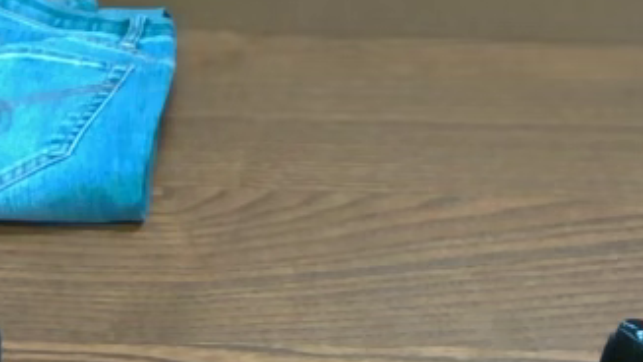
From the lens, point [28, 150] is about 37 centimetres away.
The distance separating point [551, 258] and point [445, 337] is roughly 9 centimetres.
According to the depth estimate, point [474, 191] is 41 centimetres from the camera.
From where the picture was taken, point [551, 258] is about 37 centimetres away.
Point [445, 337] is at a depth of 32 centimetres.
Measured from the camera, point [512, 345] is 32 centimetres away.
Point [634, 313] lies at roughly 34 centimetres from the camera.
